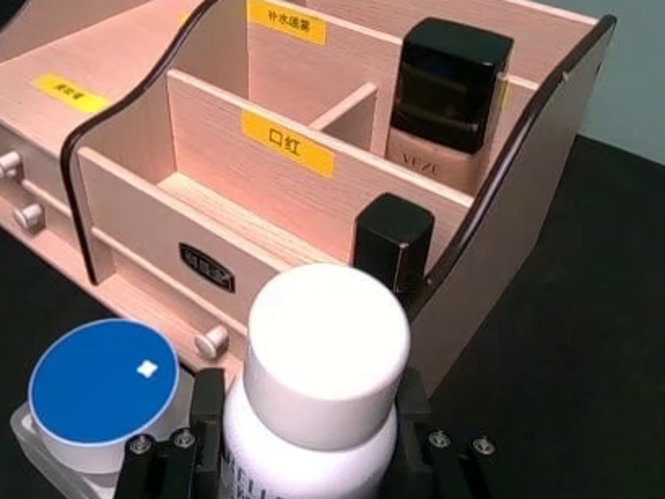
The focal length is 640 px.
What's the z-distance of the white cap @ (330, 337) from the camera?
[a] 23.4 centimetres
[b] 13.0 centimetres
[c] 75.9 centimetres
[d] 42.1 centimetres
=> b
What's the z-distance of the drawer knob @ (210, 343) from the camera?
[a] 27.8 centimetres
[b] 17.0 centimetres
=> a
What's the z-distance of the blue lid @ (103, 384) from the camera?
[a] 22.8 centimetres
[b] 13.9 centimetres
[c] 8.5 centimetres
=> a
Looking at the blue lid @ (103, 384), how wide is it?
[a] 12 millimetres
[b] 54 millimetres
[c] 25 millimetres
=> b
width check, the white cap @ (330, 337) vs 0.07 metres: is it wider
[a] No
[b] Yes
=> a
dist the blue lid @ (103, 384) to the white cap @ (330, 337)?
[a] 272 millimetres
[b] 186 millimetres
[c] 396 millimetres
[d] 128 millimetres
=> d
